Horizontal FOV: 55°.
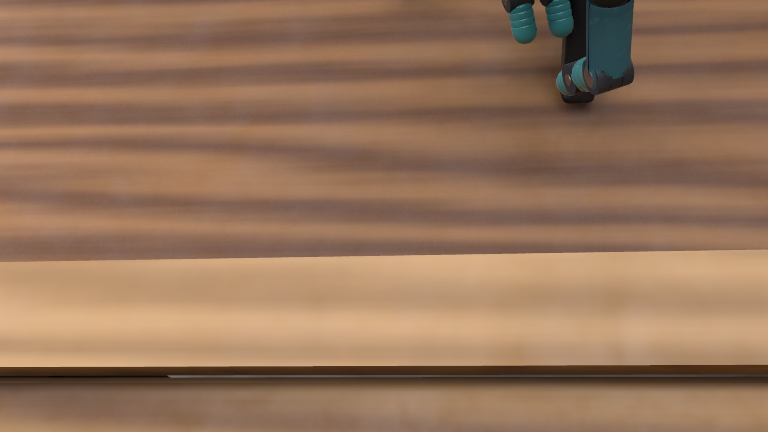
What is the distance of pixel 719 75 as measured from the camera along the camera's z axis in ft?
1.645

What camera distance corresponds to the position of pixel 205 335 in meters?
0.386

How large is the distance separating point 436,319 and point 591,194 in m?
0.157

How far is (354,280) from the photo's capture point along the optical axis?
39.2 cm

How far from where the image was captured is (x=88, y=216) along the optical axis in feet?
1.635

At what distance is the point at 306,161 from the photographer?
50.2cm

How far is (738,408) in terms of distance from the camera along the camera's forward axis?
1.184ft

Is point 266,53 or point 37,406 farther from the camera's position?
point 266,53

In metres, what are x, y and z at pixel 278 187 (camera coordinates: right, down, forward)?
(-0.071, -0.019, 0.495)

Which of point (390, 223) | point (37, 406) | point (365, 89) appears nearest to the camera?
point (37, 406)

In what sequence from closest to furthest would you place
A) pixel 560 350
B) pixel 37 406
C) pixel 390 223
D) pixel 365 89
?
pixel 560 350, pixel 37 406, pixel 390 223, pixel 365 89

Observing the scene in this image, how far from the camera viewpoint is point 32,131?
533 mm

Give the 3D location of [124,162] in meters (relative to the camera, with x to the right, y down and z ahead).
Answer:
(-0.182, -0.038, 0.514)

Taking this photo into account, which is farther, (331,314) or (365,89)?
(365,89)

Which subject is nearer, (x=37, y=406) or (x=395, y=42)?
(x=37, y=406)

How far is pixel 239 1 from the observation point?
56.9 centimetres

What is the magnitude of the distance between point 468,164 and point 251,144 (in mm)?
151

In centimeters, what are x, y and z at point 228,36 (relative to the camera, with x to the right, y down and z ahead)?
(-11.8, -13.6, 55.5)

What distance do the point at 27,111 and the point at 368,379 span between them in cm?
34.0

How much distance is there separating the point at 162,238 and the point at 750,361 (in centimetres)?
35.4

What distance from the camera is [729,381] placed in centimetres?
36.9

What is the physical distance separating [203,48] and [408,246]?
0.226m

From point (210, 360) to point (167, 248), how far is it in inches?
5.01
